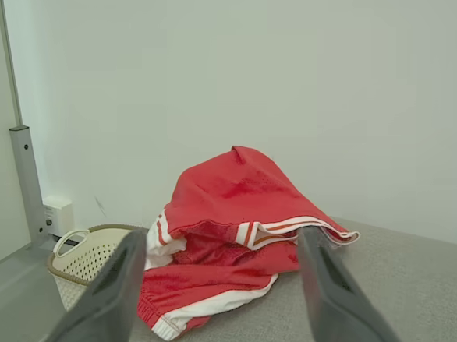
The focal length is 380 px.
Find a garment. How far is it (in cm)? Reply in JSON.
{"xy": [221, 234], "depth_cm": 30.7}
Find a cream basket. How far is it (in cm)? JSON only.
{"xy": [83, 261], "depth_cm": 88.7}
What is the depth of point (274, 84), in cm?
65.5
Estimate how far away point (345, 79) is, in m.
0.60
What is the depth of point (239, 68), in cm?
67.3
